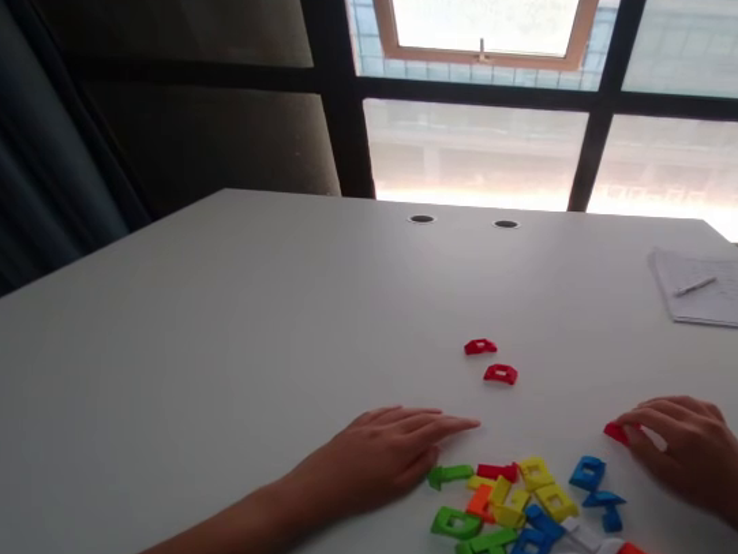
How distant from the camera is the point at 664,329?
544mm

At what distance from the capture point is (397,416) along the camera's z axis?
0.393 m

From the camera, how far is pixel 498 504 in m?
0.308

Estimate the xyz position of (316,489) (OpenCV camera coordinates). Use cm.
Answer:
(-4.2, 21.7, 31.9)

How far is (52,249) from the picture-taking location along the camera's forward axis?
6.242 feet

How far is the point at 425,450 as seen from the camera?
35.2cm

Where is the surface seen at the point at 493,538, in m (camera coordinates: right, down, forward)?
(0.088, 0.264, 0.272)

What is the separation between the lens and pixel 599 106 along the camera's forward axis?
1313 mm

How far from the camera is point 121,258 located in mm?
990

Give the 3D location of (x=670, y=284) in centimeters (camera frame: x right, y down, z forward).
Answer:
(51.7, 0.5, 64.5)

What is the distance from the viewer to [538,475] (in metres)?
0.320

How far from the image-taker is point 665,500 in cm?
27.4

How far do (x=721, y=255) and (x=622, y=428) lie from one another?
0.686 meters
